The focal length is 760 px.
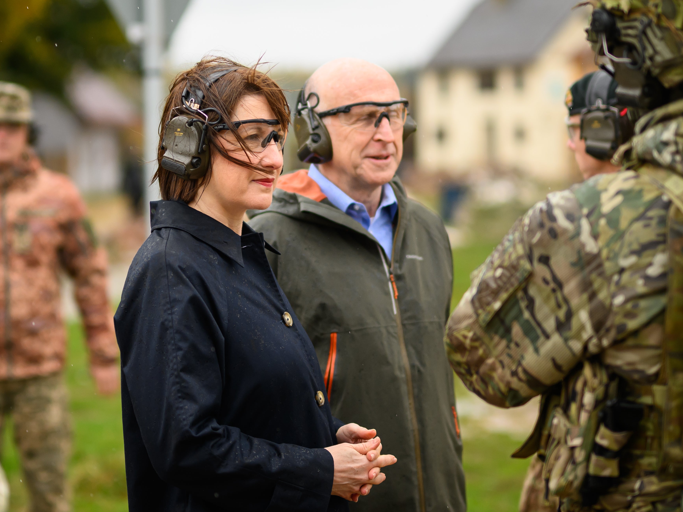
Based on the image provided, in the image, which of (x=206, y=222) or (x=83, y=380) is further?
(x=83, y=380)

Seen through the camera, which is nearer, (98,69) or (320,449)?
(320,449)

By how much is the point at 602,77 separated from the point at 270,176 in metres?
1.78

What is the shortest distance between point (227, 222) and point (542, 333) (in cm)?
108

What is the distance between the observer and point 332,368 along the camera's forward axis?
10.4 feet

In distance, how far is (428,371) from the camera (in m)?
3.31

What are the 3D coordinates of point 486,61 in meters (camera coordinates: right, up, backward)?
(10.16, 13.63, -53.37)

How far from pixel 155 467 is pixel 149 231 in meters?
1.12

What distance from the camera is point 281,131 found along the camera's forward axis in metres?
2.61

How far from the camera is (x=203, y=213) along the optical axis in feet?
8.09

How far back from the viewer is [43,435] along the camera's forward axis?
16.1 ft

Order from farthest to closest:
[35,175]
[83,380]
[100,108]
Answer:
[100,108] → [83,380] → [35,175]

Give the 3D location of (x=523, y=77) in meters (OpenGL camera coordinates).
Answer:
(12.51, 12.22, -52.11)

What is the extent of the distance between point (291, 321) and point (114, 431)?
17.1 feet

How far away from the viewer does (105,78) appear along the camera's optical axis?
44.2 meters

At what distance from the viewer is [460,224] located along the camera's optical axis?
23910 millimetres

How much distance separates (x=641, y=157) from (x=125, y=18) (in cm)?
353

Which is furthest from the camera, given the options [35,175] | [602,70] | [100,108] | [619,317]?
[100,108]

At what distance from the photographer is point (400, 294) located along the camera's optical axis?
11.0ft

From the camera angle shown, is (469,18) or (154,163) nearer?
(154,163)

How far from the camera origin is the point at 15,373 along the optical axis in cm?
493

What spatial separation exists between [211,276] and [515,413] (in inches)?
224

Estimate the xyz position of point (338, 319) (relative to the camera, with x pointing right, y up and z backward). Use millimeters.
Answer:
(-13, -268, -3208)
